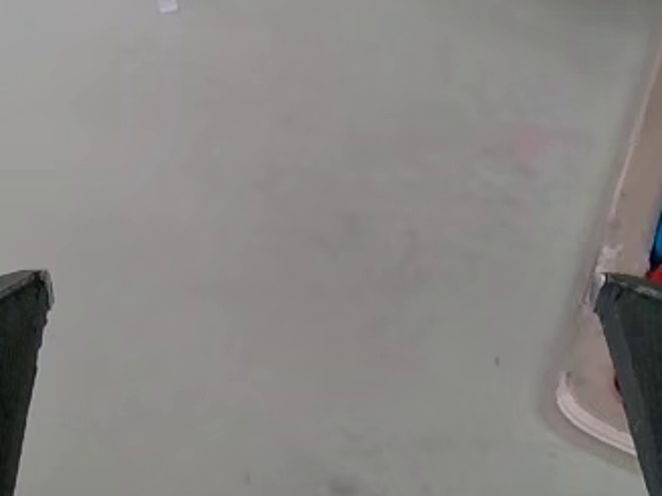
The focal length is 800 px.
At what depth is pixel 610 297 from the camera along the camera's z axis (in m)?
0.104

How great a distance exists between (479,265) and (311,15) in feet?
0.274

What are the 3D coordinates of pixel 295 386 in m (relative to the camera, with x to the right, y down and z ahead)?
(-0.007, 0.027, 0.153)

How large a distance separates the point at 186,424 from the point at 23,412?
5.8 centimetres

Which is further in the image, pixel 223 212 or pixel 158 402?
pixel 223 212

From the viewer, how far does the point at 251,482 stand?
14.2cm

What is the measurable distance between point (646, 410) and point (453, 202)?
0.091 metres

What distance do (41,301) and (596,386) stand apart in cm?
10.1

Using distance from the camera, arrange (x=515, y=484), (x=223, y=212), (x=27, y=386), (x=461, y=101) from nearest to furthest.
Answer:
(x=27, y=386)
(x=515, y=484)
(x=223, y=212)
(x=461, y=101)

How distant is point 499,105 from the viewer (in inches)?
7.78

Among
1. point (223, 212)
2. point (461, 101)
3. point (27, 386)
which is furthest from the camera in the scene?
point (461, 101)

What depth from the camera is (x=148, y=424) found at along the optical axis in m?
0.146

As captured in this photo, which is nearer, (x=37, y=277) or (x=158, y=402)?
(x=37, y=277)

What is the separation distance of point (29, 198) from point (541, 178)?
115 millimetres

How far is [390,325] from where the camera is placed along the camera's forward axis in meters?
0.162

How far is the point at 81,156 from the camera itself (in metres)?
0.179

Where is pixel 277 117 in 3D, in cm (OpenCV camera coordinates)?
(-1.3, -3.1, 19.0)

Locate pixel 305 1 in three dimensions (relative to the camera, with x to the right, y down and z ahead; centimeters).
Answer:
(-0.7, -6.6, 21.3)

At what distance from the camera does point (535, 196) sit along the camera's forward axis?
18.3cm

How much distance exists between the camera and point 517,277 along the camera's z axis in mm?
171

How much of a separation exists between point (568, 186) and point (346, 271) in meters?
0.056

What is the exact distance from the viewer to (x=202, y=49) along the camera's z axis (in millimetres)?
200

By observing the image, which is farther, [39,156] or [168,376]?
[39,156]
